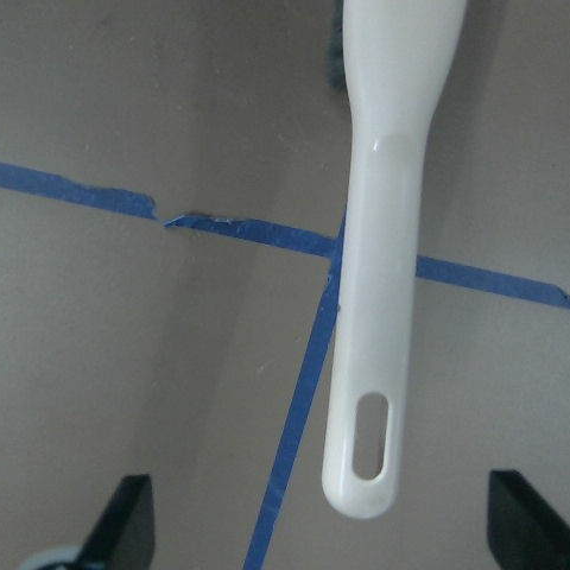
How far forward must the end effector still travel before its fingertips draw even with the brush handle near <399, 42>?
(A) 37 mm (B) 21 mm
(B)
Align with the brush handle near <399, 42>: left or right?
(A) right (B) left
(A)
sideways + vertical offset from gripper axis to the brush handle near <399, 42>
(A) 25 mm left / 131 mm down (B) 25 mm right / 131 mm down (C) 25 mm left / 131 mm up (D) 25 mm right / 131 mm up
(D)
